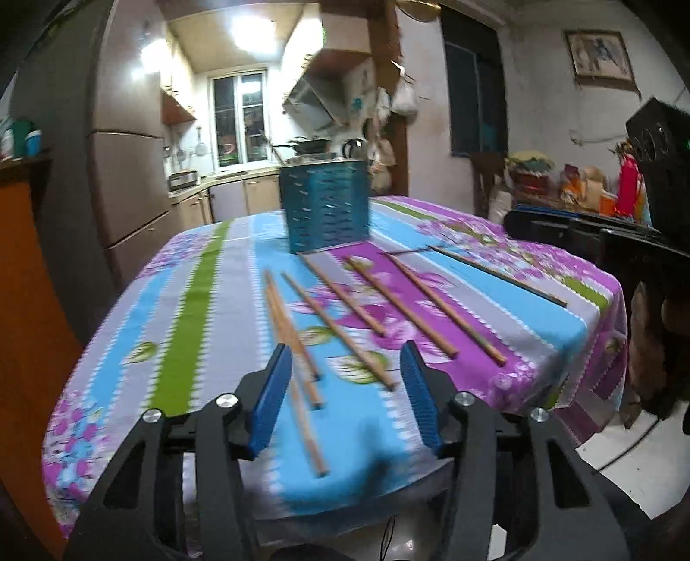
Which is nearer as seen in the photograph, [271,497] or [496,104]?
[271,497]

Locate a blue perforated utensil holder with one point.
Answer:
[324, 207]

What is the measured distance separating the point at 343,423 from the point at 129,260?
82.5cm

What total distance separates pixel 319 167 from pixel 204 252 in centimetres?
28.1

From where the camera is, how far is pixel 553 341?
0.597 feet

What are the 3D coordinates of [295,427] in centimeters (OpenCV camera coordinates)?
(-3.1, 8.7, 14.4)

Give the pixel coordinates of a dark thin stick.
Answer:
(497, 274)

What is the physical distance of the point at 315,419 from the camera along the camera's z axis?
0.150m

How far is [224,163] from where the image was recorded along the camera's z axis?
293.2 centimetres

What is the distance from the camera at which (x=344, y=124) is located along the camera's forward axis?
198.2 cm

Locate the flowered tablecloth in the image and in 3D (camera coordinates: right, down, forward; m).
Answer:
(195, 310), at (-0.177, 0.029, 0.274)

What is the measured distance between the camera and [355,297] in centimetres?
28.1

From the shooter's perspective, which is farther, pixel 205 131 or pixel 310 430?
pixel 205 131

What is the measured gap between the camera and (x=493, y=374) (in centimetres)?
16.5

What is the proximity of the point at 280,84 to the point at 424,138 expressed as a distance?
2.494 meters

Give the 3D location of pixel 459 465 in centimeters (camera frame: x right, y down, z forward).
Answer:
(2.8, 4.4, 4.9)

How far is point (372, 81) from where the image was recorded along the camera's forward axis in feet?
4.720

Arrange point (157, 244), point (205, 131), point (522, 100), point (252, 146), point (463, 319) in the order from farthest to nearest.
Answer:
point (252, 146), point (205, 131), point (522, 100), point (157, 244), point (463, 319)

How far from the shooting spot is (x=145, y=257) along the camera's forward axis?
709 millimetres
